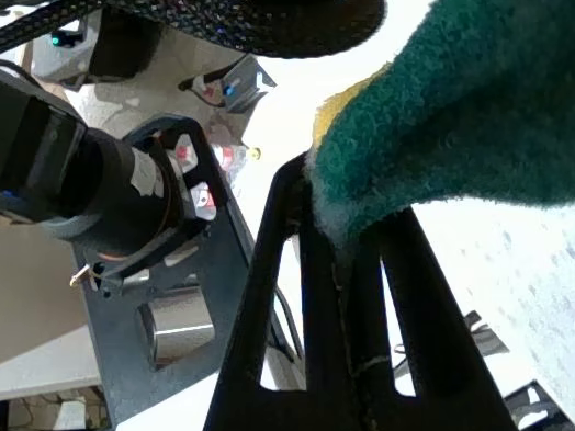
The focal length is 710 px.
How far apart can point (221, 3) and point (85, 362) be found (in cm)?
190.7

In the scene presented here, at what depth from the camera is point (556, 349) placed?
29.9 cm

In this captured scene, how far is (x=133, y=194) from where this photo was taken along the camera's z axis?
19.84 inches

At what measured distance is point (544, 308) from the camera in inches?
11.93

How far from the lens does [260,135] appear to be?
1.88 meters

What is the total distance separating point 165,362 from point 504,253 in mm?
292

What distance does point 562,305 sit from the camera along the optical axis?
0.30 meters

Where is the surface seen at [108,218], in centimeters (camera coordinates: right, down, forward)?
(-12.7, 0.2, 49.3)

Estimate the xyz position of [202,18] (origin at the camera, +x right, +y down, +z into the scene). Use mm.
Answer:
(-16, -36, 129)

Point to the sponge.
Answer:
[572,53]

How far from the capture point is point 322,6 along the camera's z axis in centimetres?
13.1

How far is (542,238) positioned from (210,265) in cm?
28.2

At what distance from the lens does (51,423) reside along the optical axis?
83.19 inches

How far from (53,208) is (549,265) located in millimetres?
305

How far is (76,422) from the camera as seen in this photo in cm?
229.5
